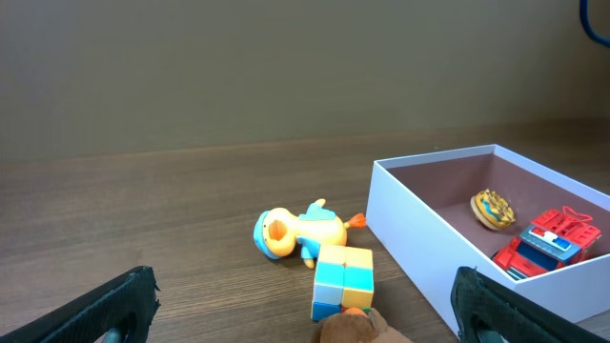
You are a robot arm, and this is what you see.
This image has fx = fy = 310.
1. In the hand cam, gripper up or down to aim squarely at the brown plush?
down
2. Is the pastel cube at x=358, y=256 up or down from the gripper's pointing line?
down
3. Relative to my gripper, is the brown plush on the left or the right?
right
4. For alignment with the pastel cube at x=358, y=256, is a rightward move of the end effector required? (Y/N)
Y
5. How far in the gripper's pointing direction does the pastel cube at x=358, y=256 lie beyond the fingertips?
approximately 15.0 cm
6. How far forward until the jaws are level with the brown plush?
approximately 6.9 cm
